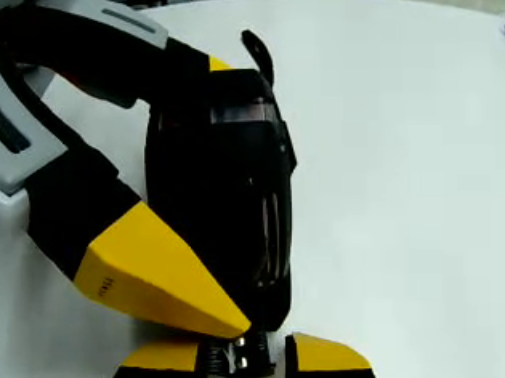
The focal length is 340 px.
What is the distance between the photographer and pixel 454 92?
247mm

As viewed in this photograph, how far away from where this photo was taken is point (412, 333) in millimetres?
136

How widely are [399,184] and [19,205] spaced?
188 mm

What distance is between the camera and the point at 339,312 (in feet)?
0.477

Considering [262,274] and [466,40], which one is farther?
[466,40]

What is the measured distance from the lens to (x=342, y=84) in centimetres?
25.1

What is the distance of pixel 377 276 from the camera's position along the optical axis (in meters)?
0.156

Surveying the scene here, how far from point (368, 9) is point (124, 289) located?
0.414 m

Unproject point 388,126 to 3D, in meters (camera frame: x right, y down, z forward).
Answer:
(0.095, -0.043, 0.220)

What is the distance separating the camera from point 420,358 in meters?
0.128

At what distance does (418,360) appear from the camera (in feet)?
0.419

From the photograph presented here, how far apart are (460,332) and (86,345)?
17.9 centimetres

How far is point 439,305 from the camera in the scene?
0.469 ft

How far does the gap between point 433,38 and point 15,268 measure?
16.64 inches

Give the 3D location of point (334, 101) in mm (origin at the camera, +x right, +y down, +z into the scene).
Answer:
(60, -63, 236)

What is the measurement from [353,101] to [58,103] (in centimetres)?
25.2

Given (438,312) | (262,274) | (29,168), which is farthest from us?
(438,312)

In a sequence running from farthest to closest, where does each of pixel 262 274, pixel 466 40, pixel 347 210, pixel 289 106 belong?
pixel 466 40
pixel 289 106
pixel 347 210
pixel 262 274

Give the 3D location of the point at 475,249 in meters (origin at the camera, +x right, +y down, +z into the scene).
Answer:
(0.125, 0.036, 0.160)

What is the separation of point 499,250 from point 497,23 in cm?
41.8

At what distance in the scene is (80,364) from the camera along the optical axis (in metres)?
0.129

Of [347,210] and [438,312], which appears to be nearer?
[438,312]

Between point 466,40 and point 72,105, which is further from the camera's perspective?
point 466,40
